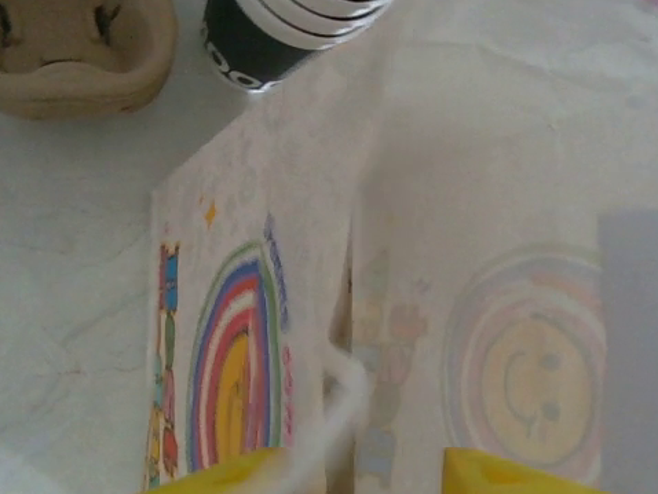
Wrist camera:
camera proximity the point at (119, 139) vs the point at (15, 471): point at (15, 471)
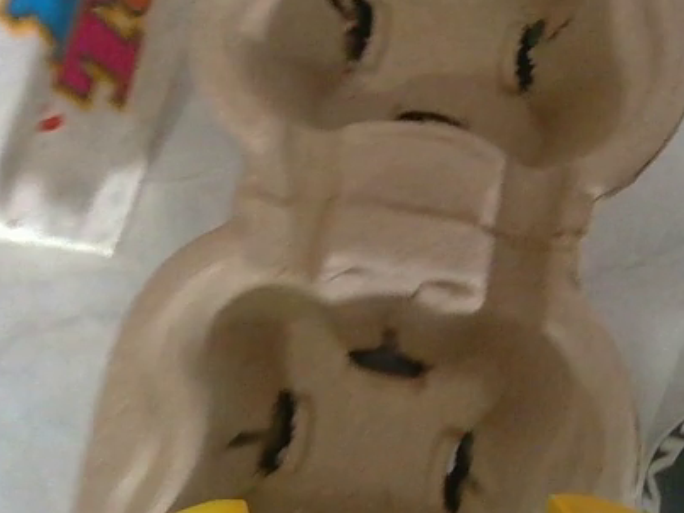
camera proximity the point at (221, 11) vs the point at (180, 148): point at (221, 11)
